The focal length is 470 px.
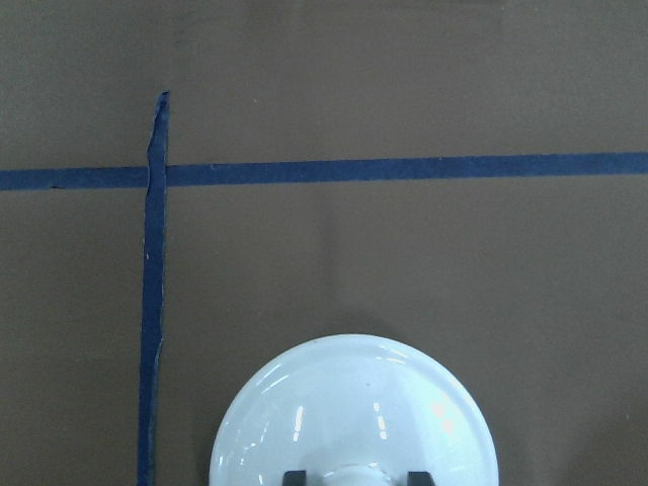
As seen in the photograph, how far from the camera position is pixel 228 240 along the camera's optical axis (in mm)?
206

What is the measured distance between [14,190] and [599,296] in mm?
261

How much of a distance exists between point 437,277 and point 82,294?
15.4cm

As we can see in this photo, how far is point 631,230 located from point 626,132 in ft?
0.143

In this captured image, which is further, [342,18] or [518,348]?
[342,18]

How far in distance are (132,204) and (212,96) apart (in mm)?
61

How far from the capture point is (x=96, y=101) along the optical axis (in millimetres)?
218

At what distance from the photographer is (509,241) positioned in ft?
0.660

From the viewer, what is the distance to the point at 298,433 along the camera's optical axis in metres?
0.192

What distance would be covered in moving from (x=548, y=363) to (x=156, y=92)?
0.209m

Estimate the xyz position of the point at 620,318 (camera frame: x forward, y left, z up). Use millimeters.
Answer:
(196, -123, -30)

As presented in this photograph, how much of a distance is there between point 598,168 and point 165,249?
192 mm

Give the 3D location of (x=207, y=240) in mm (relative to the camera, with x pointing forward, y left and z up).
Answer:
(207, 52, 2)

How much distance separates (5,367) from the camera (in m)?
0.203

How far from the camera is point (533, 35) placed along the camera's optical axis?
21.2 centimetres

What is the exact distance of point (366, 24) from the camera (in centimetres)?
21.7

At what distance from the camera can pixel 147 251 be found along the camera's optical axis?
208 mm

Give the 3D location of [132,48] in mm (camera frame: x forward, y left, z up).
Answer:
(220, 90, 93)

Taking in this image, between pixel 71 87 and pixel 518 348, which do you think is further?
pixel 71 87

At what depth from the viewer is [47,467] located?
197mm

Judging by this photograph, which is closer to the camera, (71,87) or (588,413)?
(588,413)
